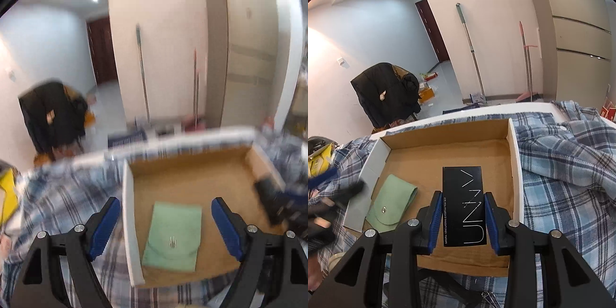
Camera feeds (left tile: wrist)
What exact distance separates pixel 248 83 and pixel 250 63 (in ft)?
0.600

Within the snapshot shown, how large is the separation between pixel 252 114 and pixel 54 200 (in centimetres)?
152.9

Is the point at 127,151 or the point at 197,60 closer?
the point at 127,151

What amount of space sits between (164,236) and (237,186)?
148mm

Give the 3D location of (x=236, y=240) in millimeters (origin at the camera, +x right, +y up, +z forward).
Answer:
(44, -47, 59)

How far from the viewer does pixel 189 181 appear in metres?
0.239

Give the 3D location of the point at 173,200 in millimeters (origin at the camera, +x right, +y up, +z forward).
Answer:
(29, -73, 216)

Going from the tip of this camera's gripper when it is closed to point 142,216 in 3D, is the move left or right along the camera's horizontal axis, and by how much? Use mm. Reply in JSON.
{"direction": "left", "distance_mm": 28}

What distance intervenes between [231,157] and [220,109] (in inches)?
44.06

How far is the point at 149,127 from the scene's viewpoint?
5.580ft

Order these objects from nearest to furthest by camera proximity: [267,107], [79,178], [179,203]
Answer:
[179,203] < [79,178] < [267,107]

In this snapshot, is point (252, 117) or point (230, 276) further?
point (252, 117)

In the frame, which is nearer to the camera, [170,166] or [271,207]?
[271,207]

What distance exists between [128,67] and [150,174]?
1.390 m

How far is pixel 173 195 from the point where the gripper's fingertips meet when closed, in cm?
9.9

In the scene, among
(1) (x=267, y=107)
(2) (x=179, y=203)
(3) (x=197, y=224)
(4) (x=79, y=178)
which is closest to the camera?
(3) (x=197, y=224)

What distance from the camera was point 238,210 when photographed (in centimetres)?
18.8

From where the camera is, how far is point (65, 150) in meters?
1.585

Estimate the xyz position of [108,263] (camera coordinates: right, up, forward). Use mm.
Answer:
(-66, -150, 152)

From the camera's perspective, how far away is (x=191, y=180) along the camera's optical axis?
0.782 ft

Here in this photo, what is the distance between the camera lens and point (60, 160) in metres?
1.477

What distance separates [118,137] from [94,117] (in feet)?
2.512

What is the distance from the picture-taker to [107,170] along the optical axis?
0.270 metres

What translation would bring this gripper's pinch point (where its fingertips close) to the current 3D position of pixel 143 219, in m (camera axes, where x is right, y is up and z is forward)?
(-0.027, -0.055, 0.069)

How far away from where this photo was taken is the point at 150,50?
1164mm

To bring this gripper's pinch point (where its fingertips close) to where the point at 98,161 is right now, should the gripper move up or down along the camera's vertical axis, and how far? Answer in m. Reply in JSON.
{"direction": "up", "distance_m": 0.024}

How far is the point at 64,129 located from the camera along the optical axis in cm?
110.3
